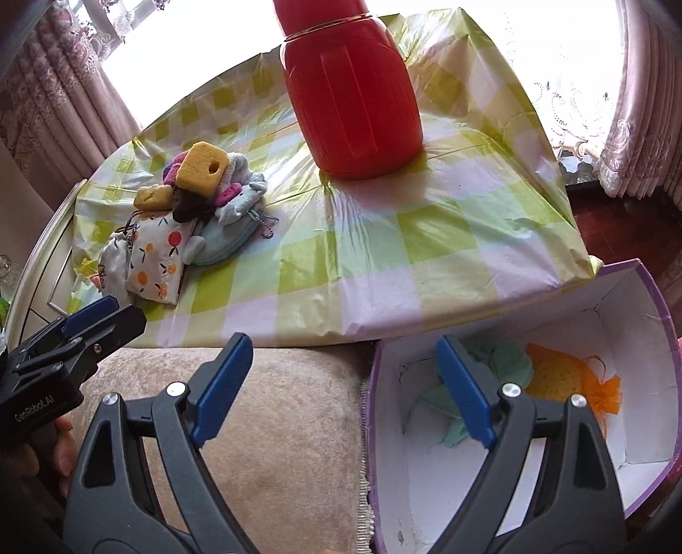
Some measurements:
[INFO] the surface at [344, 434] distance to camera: 137 millimetres
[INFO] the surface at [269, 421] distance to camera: 125 millimetres
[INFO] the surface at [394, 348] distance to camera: 214 millimetres
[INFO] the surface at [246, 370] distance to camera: 97 millimetres
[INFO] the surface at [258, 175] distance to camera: 331 millimetres
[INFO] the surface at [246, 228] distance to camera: 261 millimetres
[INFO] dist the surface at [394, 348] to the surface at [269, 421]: 124 millimetres
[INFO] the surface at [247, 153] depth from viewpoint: 433 millimetres
